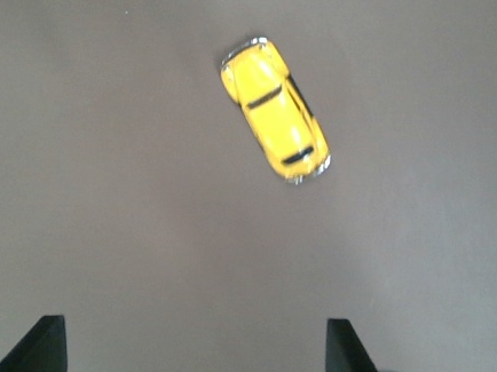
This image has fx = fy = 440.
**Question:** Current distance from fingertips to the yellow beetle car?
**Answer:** about 20.3 centimetres

